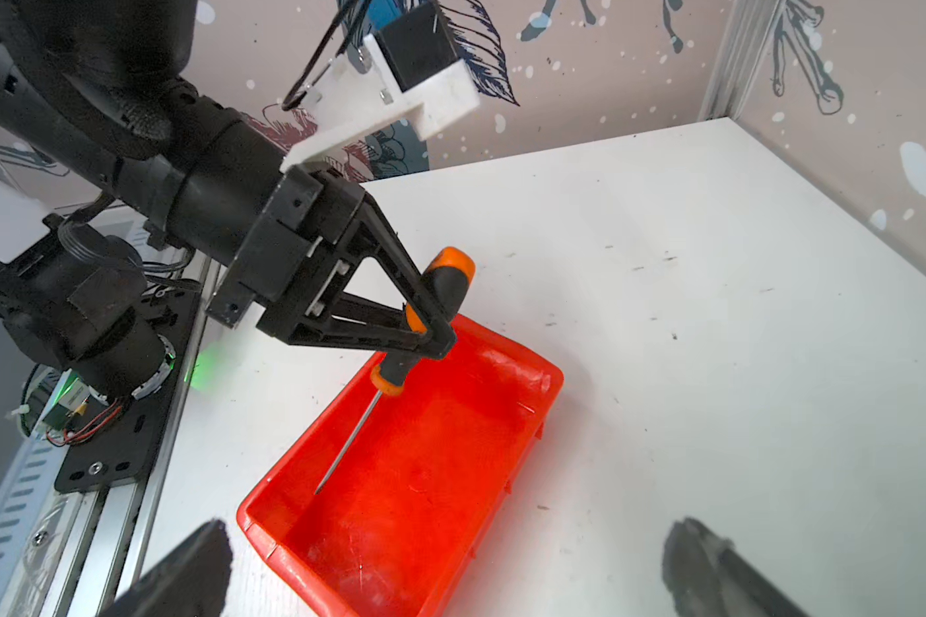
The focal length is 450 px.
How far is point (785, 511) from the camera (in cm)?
30.3
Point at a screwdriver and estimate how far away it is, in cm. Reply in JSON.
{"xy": [441, 290], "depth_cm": 22.3}
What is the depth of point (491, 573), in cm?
29.3
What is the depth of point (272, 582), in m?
0.300
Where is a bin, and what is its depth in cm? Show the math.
Position in the image: (546, 379)
Edges: (309, 426), (490, 527)
Size in pixels = √((490 − 309)² + (527 − 426)²) = 207 px
True size ≈ 13.5 cm
Distance = focal length × true size ÷ size in pixels = 450 × 13.5 ÷ 207 = 29.3 cm
